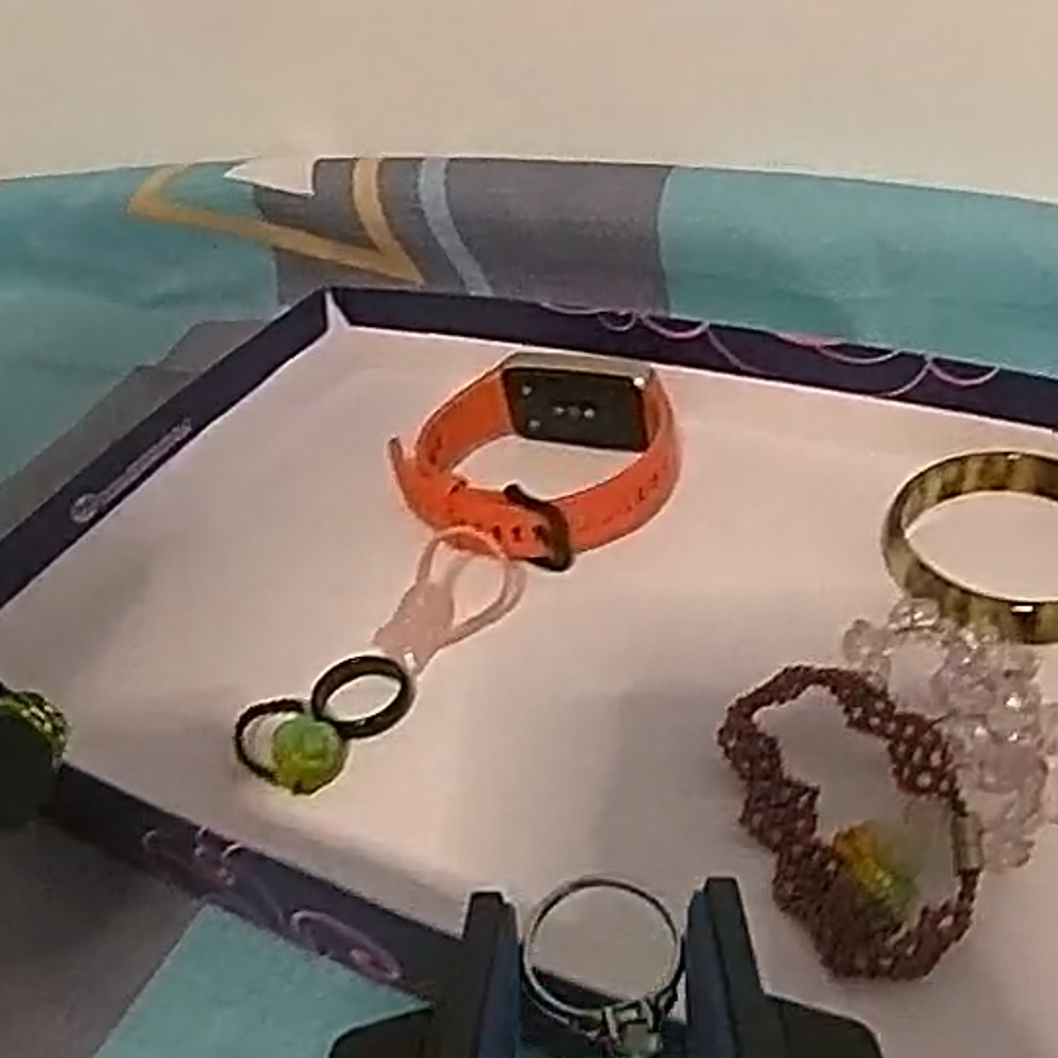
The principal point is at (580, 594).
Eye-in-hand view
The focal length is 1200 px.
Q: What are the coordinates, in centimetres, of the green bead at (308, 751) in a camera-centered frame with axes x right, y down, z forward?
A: [-5.7, 2.4, 23.6]
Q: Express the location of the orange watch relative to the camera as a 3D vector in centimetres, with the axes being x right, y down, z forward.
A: [-1.8, -6.3, 31.7]
